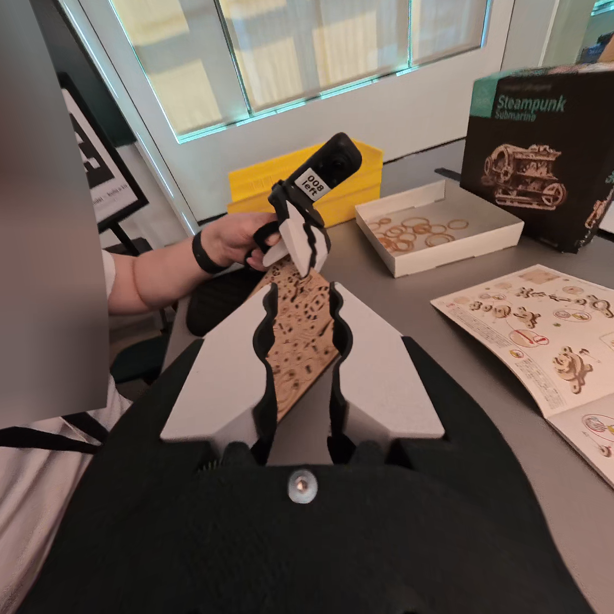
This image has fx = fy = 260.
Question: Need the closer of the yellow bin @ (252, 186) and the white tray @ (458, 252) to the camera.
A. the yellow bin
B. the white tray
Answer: B

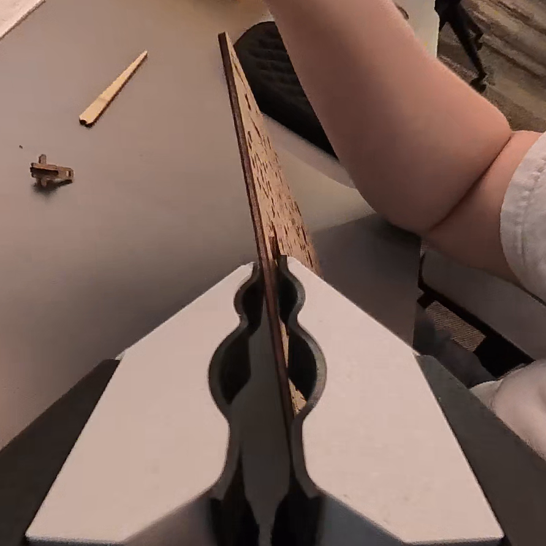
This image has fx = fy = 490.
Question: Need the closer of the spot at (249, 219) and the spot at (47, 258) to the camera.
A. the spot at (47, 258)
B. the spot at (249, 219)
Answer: A

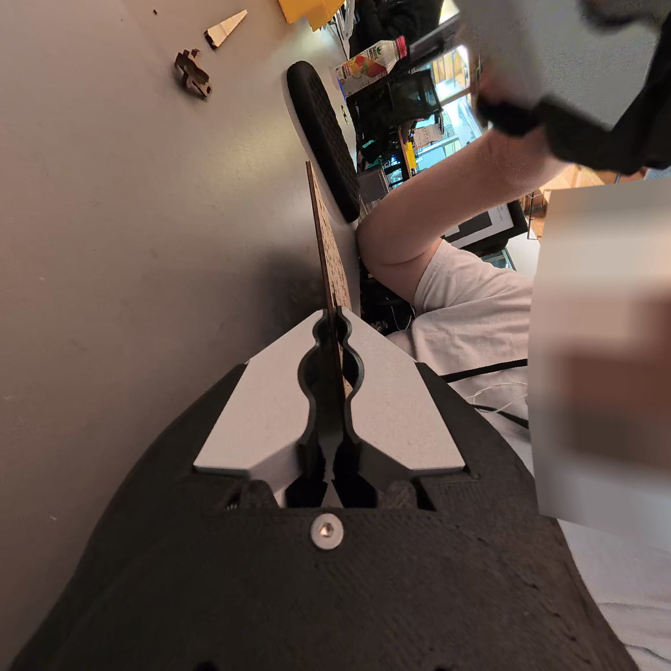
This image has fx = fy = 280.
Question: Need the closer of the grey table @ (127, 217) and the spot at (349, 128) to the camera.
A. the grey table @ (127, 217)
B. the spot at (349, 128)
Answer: A

